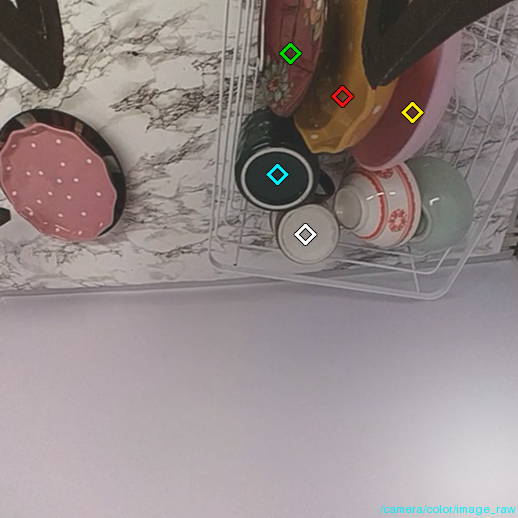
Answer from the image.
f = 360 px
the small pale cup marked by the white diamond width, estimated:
65 mm
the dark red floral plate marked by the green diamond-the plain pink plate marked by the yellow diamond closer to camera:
the plain pink plate
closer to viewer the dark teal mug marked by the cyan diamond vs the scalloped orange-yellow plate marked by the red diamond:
the scalloped orange-yellow plate
